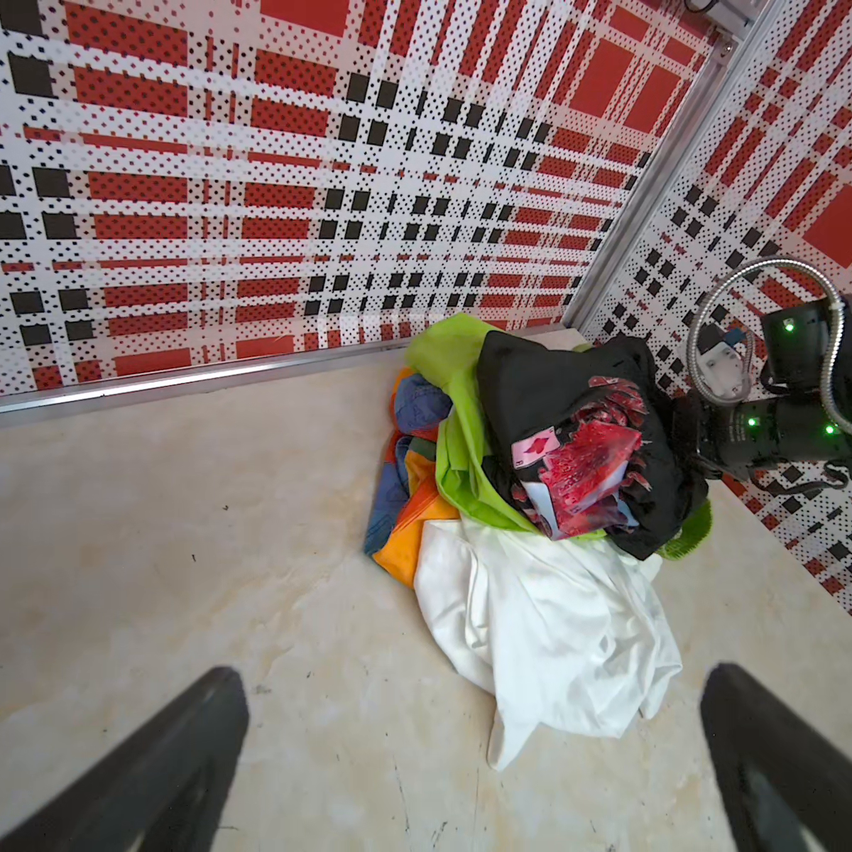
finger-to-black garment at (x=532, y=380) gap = 337 mm
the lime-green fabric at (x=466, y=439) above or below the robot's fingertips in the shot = above
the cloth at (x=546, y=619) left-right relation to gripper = right
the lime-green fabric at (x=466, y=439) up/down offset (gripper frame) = 109 mm down
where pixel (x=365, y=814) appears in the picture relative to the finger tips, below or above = below
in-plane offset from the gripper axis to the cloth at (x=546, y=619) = 68 mm right and 242 mm down
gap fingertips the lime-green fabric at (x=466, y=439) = 318 mm
